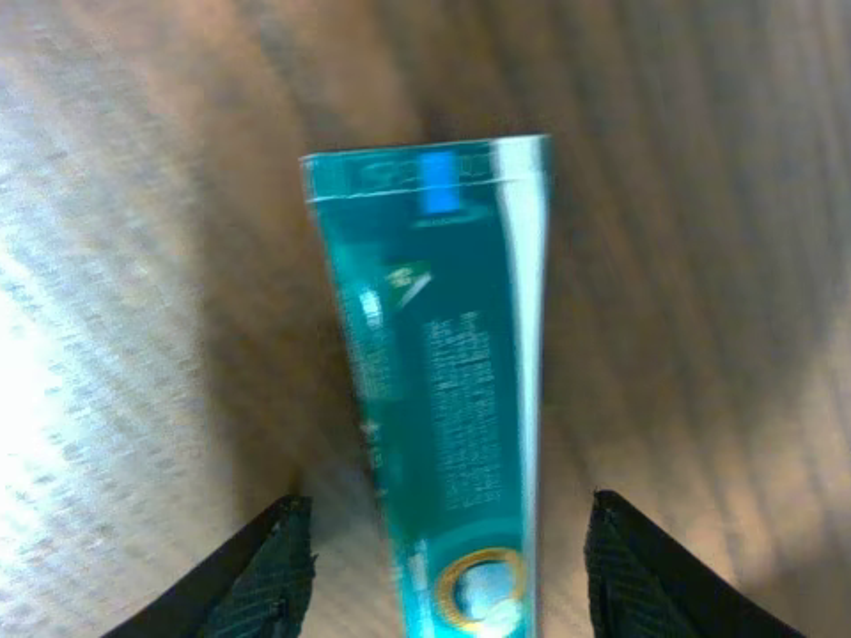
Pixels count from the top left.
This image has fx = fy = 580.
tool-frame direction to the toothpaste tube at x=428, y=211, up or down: Up.
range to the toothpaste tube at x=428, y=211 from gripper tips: 5.1 centimeters.
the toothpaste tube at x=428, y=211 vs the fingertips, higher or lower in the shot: Higher.
